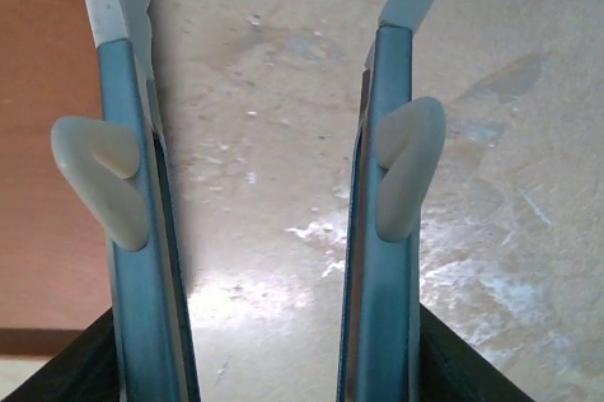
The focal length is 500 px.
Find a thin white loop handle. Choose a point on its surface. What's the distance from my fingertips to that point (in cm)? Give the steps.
Where the fingertips would meet: pixel (266, 323), depth: about 9.6 cm
Thin white loop handle: pixel (96, 153), depth: about 7.6 cm
Forward = object depth - fingertip depth = 7.6 - 9.6 = -2.0 cm
Right of the fingertips: about -2.6 cm
Down from the fingertips: about -3.3 cm
Straight-line distance = sqrt(forward^2 + right^2 + down^2) = sqrt((-2.0)^2 + (-2.6)^2 + (-3.3)^2) = 4.7 cm
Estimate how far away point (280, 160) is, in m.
0.208
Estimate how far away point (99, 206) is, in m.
0.074
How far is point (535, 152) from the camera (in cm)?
19.1
